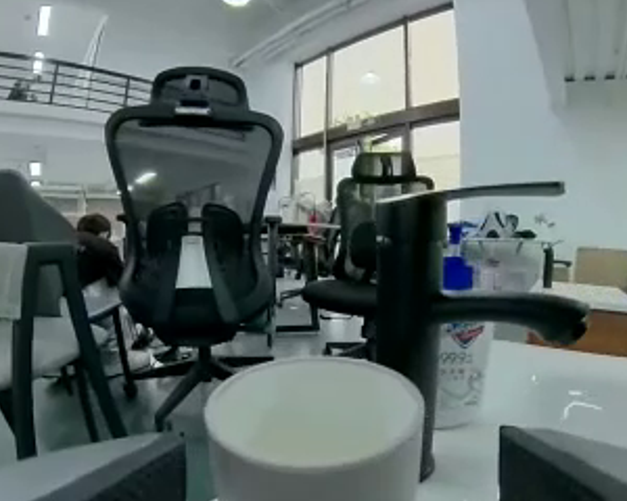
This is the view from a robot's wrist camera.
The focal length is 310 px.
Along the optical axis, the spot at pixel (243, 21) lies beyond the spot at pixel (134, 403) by 15.6 feet.
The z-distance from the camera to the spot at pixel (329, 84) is 18.1 feet.
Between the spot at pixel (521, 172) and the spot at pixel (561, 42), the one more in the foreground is the spot at pixel (561, 42).
